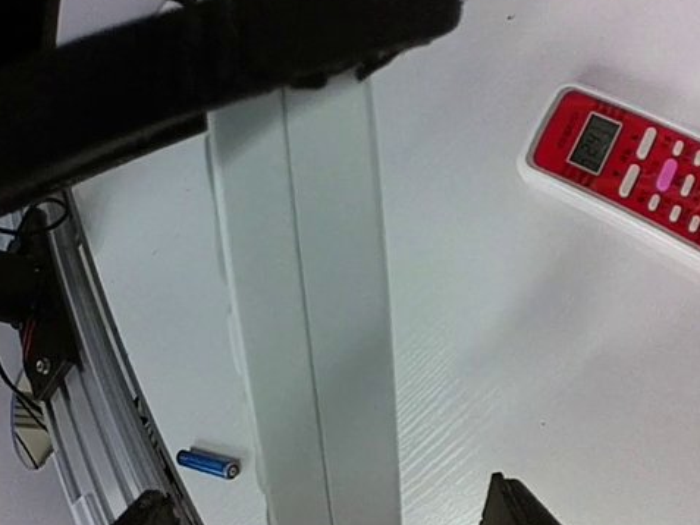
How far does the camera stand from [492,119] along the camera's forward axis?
24.1 cm

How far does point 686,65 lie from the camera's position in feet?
0.638

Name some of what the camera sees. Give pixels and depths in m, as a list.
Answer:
- shorter red-faced remote (662,186): 0.176 m
- remote control (303,318): 0.062 m

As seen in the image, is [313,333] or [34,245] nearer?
[313,333]

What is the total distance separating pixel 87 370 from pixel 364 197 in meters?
0.356

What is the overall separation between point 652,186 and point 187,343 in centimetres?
27.4

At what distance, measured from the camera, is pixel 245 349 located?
6.1 centimetres

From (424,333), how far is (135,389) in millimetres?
214

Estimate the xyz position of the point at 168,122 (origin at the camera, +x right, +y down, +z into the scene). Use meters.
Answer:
(-0.017, -0.013, 0.044)

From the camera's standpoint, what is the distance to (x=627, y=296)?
19.0 cm

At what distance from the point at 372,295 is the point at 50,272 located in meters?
0.420

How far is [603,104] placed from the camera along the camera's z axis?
0.647 ft

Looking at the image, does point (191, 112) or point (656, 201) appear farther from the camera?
point (656, 201)

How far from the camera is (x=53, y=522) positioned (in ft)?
1.069

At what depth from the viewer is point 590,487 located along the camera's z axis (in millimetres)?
177

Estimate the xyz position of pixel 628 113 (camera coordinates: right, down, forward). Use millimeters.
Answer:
(121, -64, 190)

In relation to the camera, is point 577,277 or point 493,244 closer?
point 577,277

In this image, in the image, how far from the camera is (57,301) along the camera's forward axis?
1.221 feet
